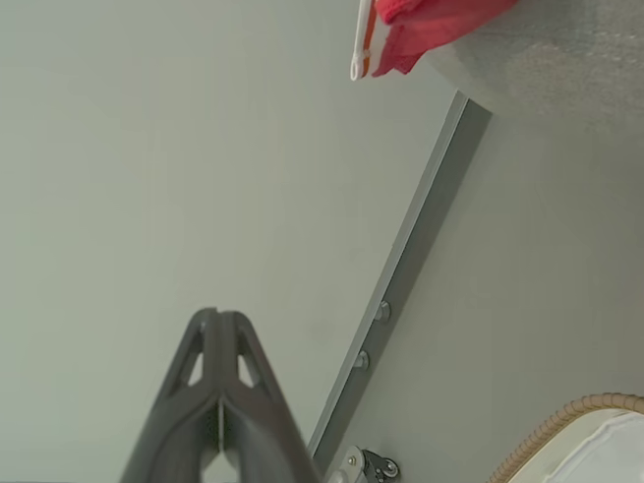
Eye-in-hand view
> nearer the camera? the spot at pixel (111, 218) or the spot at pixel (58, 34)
spot at pixel (58, 34)
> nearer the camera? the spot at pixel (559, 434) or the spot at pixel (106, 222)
spot at pixel (559, 434)
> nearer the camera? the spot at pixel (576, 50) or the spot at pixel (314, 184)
spot at pixel (576, 50)
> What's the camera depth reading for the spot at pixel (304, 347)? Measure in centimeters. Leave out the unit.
84.6
